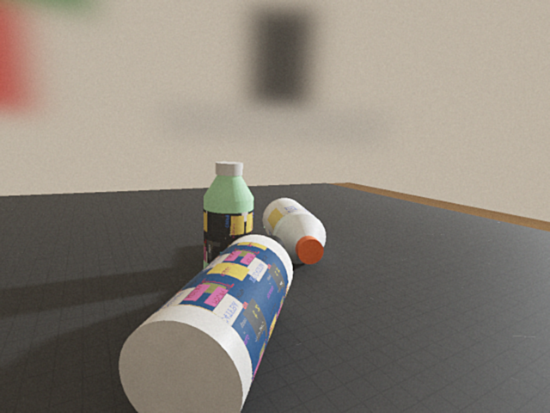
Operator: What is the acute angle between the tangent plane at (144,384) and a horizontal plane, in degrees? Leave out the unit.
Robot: 90
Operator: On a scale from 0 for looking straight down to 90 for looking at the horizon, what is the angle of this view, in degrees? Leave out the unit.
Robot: 78
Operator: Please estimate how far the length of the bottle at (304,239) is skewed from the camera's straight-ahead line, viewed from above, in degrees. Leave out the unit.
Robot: 11
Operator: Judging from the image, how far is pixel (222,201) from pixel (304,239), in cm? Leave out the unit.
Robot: 10.1
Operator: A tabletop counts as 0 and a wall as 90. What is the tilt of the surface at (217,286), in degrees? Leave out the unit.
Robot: 7
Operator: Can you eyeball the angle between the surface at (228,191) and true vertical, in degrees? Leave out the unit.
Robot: 31
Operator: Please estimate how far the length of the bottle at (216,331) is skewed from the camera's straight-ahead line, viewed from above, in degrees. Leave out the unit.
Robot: 12
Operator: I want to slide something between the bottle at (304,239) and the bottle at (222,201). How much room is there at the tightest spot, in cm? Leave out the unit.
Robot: 3.1
